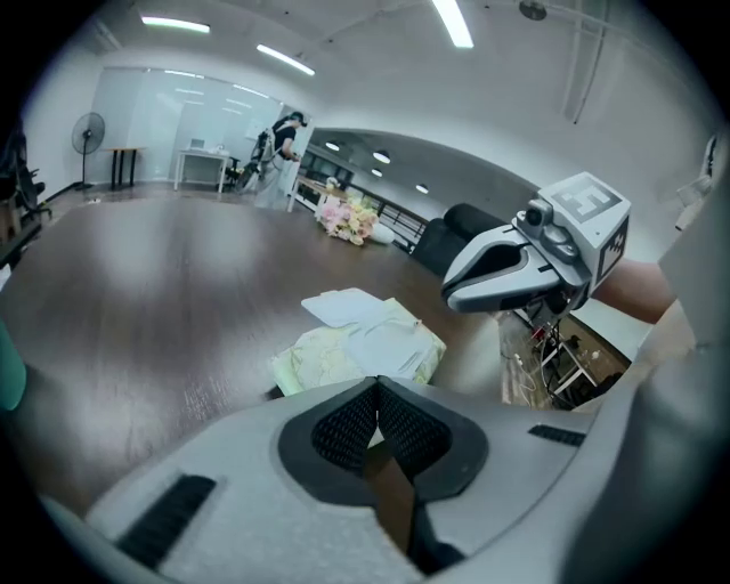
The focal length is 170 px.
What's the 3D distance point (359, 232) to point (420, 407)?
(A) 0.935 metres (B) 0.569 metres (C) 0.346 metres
B
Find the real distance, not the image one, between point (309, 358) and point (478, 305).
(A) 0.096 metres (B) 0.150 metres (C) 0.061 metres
B
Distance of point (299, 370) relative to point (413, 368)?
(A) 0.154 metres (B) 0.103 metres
B
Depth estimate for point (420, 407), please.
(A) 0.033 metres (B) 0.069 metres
B
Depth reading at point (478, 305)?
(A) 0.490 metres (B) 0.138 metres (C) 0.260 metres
B
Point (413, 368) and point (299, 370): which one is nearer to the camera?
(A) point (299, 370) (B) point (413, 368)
A
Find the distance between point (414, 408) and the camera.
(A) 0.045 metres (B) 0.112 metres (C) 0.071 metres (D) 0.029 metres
C
